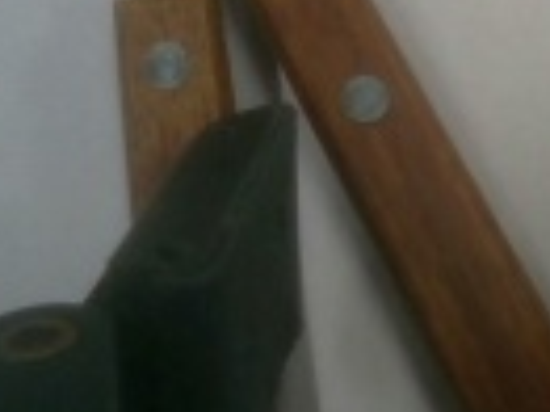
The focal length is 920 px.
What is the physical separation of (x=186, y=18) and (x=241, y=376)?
0.141ft

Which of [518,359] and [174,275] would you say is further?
[518,359]

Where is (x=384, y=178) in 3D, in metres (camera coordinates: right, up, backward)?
(0.013, 0.003, -0.107)

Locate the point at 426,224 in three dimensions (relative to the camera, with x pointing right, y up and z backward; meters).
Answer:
(0.019, -0.002, -0.114)

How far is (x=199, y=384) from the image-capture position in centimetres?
7.2

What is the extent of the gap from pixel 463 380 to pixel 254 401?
0.04m

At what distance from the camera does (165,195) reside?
84 millimetres

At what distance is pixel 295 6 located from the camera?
9.9 cm

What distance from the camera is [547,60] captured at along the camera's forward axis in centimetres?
12.1

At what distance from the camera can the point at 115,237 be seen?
12.8 centimetres

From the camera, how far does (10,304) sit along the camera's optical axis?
0.425 ft

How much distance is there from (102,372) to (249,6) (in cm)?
5.7

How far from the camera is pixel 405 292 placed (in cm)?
11.5

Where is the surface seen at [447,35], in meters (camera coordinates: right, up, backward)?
(0.024, 0.023, -0.123)

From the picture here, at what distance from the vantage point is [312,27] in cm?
10.2

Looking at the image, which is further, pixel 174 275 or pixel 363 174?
pixel 363 174

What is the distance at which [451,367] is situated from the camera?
0.370ft

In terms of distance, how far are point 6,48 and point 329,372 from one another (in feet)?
0.21
